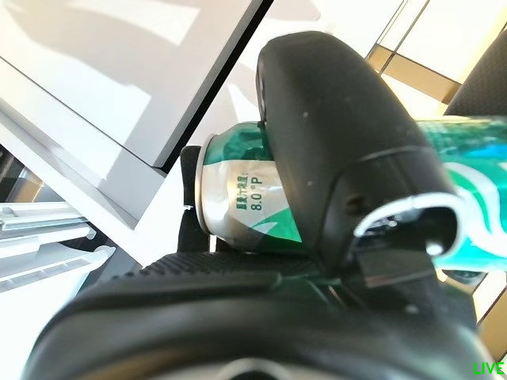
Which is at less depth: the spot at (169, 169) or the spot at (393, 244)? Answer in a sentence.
Of the spot at (169, 169) and the spot at (393, 244), the lower depth value goes to the spot at (393, 244).
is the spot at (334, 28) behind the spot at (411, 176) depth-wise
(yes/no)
Yes.
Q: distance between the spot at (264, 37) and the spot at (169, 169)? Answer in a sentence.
The 3D distance between the spot at (264, 37) and the spot at (169, 169) comes to 140 millimetres.
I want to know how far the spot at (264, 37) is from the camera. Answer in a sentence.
The camera sees the spot at (264, 37) at a depth of 197 millimetres.
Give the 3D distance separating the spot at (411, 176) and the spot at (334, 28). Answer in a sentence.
The segment joining the spot at (411, 176) and the spot at (334, 28) has a length of 192 millimetres.
